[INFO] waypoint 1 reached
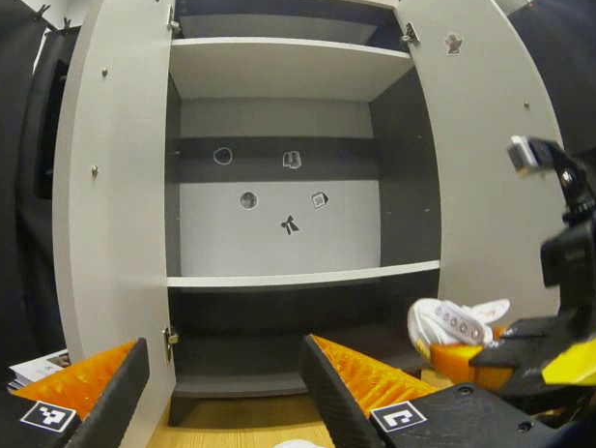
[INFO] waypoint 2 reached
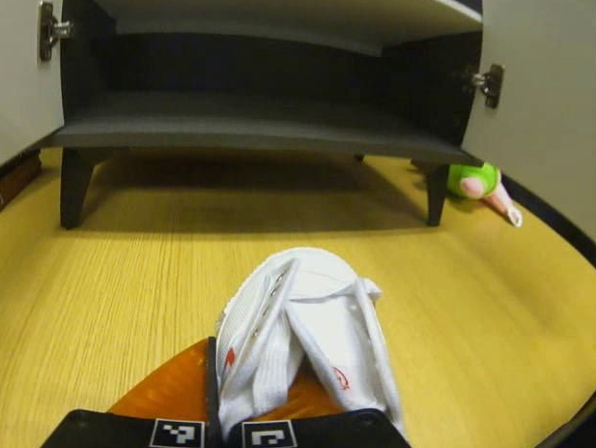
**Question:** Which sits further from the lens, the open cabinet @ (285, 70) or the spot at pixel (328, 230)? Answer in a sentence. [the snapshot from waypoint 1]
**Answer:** My answer is the spot at pixel (328, 230).

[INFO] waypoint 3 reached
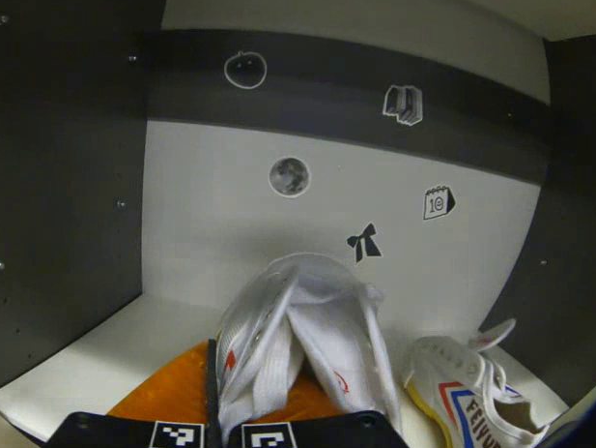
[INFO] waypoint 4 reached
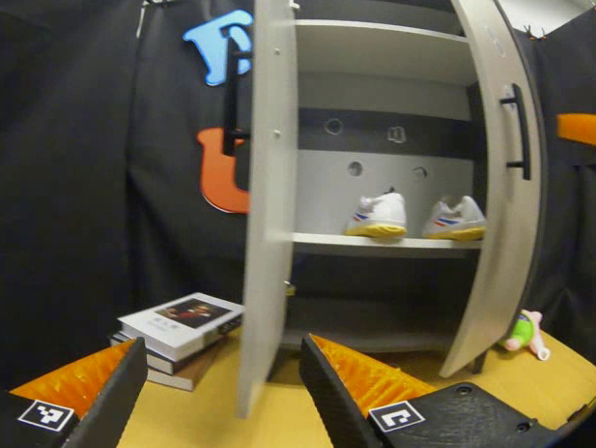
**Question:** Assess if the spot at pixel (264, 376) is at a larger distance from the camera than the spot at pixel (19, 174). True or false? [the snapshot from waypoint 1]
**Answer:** False

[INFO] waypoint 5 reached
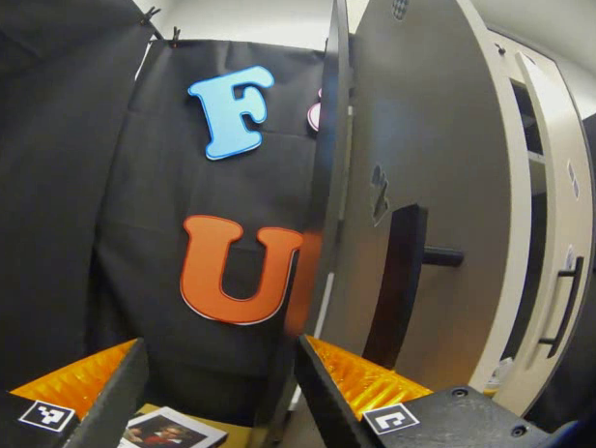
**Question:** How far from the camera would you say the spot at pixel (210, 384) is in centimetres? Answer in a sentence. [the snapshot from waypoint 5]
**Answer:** Its depth is about 69.8 centimetres.

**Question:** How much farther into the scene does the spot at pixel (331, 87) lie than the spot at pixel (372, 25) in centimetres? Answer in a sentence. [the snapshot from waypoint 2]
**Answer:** That's about 14.6 centimetres.

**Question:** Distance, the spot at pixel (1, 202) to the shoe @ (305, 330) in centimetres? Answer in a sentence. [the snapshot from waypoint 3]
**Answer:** I'd say 17.0 centimetres.

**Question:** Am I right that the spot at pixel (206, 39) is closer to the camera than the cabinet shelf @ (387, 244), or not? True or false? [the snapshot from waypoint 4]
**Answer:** False

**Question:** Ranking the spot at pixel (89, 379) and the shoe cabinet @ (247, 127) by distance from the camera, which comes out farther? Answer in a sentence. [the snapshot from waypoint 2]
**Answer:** The shoe cabinet @ (247, 127) sits farther back.

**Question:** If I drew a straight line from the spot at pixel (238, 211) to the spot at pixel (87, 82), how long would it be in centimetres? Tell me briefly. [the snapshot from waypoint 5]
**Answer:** 55.0 centimetres

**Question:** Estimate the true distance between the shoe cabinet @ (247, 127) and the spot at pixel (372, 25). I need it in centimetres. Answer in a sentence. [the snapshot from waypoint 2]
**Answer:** The distance is about 28.0 centimetres.

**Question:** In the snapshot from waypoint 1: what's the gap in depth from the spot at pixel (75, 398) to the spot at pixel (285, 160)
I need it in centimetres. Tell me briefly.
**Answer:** Around 62.9 centimetres deeper.

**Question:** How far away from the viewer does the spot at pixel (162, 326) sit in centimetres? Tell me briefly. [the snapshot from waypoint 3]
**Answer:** Approximately 27.5 centimetres.

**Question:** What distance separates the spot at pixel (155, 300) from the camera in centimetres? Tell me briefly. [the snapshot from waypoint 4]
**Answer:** 96.8 centimetres.

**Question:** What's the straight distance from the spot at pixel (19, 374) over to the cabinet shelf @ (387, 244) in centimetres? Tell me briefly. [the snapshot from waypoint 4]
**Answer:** Close to 92.2 centimetres.

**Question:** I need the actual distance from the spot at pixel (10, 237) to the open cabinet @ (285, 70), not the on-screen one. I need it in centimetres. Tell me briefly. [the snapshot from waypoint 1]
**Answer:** Looks like 87.0 centimetres.

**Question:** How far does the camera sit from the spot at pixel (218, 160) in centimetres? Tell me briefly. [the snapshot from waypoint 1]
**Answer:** 66.2 centimetres.

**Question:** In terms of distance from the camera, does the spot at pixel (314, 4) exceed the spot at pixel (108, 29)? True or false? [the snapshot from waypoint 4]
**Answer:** False

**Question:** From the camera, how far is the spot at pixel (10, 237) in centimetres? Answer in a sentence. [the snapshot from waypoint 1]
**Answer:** That's 58.1 centimetres.

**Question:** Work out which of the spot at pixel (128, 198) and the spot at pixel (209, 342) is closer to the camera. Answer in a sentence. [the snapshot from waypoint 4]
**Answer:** The spot at pixel (209, 342) is nearer.

